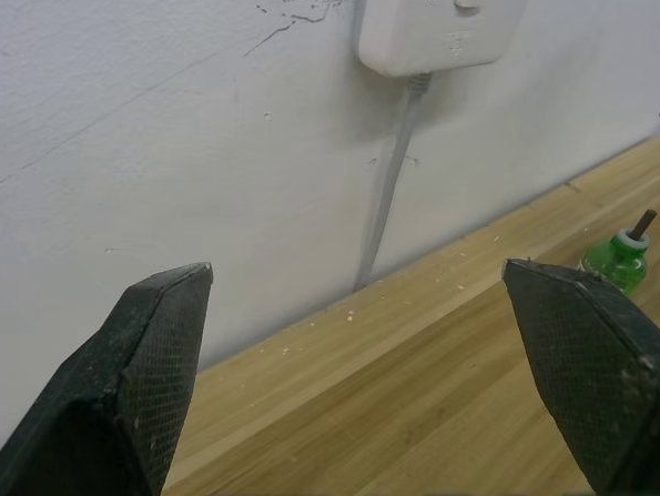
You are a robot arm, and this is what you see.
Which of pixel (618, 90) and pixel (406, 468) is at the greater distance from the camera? pixel (618, 90)
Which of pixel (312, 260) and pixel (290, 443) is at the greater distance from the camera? pixel (312, 260)
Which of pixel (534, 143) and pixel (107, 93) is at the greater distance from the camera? pixel (534, 143)
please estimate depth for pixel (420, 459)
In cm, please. 25.0 cm
